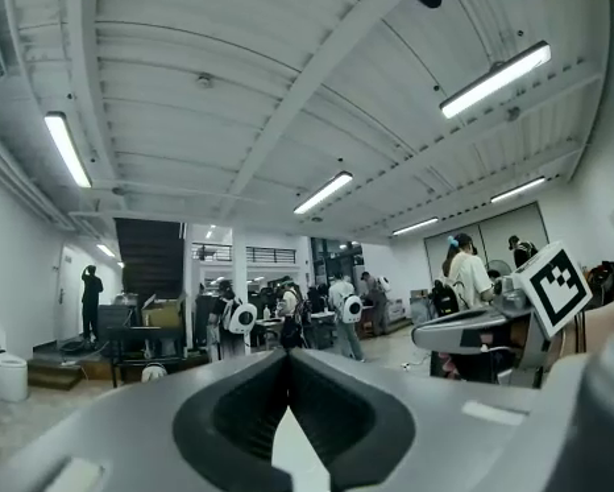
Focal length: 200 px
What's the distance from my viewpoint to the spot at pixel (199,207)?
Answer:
3.38 metres
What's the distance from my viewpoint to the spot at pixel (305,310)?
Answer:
3.21 metres
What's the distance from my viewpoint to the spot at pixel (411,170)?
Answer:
2.95 metres
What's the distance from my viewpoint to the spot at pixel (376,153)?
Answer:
2.58 metres
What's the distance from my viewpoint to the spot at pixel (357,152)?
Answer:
2.53 metres
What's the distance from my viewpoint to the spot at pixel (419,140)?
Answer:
2.32 metres
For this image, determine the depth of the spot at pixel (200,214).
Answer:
3.49 metres
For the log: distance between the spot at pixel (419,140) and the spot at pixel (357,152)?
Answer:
0.85 metres
